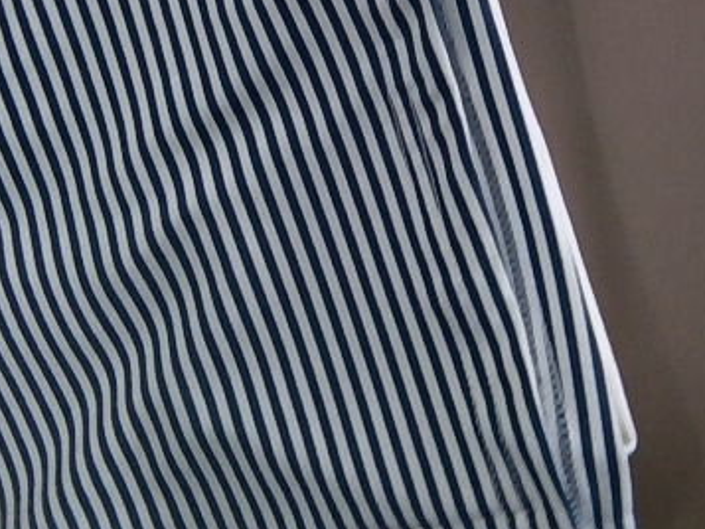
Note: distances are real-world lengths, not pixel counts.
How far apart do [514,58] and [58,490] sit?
0.644ft

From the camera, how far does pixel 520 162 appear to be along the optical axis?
26.1 cm

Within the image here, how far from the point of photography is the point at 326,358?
10.73 inches

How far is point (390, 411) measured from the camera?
273 mm

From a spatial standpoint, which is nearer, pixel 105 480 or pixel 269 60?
pixel 269 60

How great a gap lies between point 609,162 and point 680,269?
37mm

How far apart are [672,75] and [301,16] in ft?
0.354

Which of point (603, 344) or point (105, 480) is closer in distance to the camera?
point (603, 344)

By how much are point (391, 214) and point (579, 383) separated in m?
0.073

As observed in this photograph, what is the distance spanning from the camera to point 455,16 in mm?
255

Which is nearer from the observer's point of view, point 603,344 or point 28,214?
point 603,344

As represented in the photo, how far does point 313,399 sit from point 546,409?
0.068m

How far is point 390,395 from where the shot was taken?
272mm

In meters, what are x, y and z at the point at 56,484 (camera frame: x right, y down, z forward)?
(-0.094, 0.070, 0.301)

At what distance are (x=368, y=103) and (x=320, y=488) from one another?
0.381 ft

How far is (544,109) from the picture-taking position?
0.261m

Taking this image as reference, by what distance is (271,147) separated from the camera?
0.267m

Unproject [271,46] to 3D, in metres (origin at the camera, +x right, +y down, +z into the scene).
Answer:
(-0.024, -0.064, 0.264)

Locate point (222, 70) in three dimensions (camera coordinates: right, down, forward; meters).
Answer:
(-0.039, -0.058, 0.269)

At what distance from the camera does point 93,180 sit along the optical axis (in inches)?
11.14

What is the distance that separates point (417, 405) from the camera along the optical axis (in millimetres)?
271
